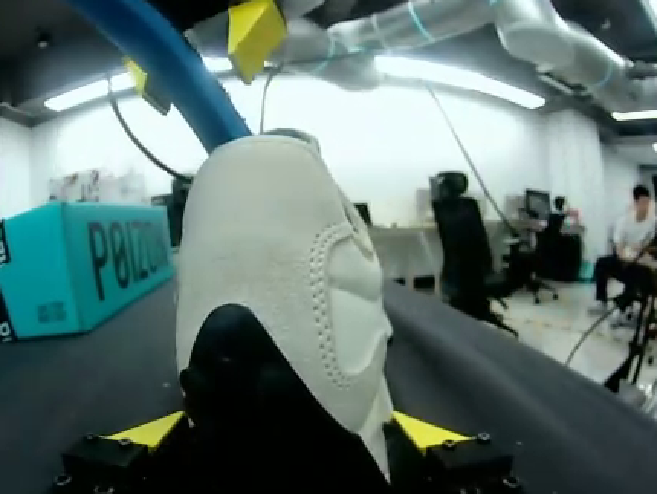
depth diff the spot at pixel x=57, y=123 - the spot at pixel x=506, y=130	-118 cm.
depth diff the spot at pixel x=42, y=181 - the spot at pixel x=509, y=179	-122 cm.
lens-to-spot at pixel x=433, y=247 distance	327 cm.
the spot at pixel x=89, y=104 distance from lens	267 cm.
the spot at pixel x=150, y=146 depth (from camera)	282 cm.
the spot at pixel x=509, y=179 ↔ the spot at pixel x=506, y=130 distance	69 cm.
